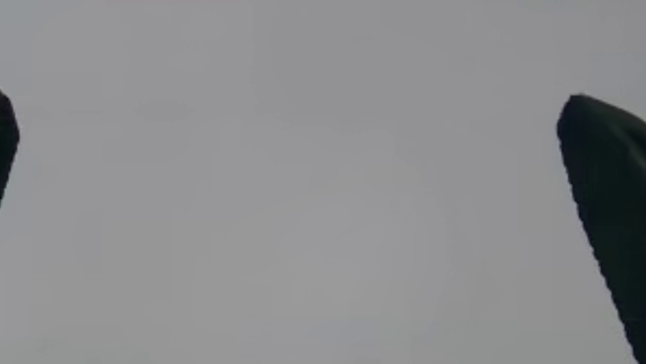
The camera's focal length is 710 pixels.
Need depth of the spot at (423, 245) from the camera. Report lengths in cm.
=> approximately 29.7 cm
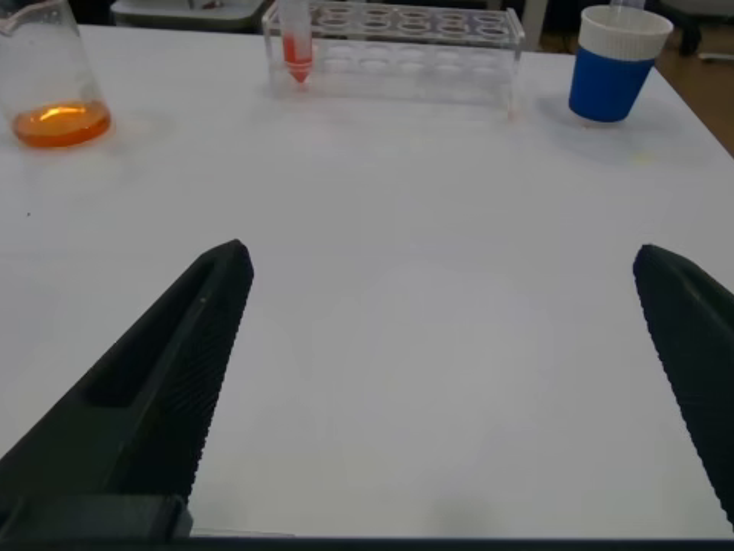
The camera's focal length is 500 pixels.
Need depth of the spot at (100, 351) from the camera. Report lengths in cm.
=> approximately 28.1 cm
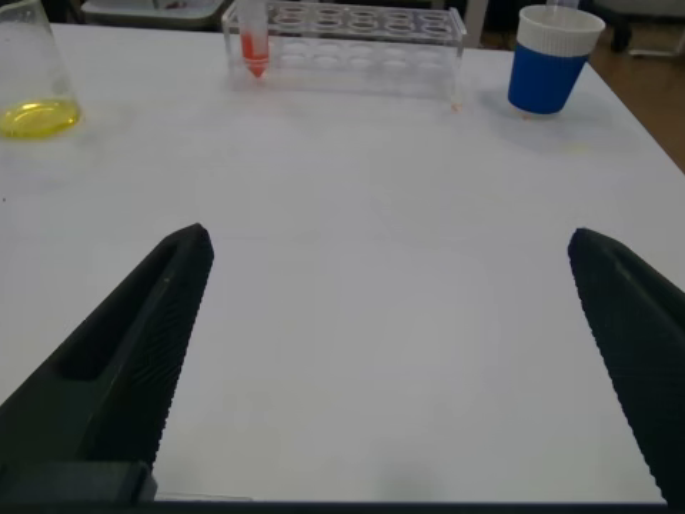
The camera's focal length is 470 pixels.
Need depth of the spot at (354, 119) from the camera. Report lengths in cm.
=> approximately 46.7 cm
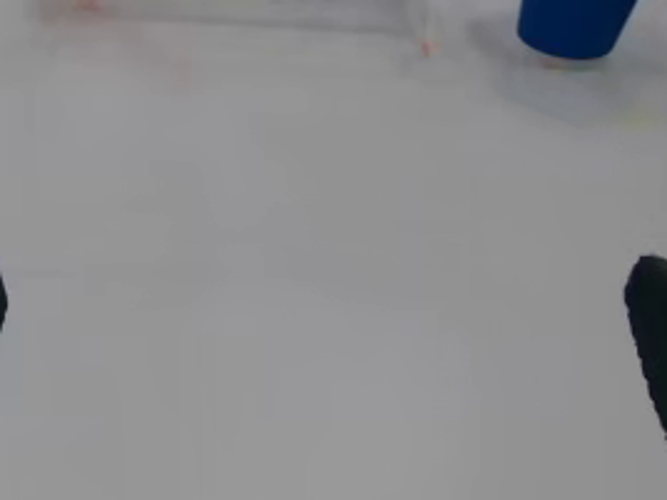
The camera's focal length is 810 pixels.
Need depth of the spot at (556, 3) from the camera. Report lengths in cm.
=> approximately 49.1 cm
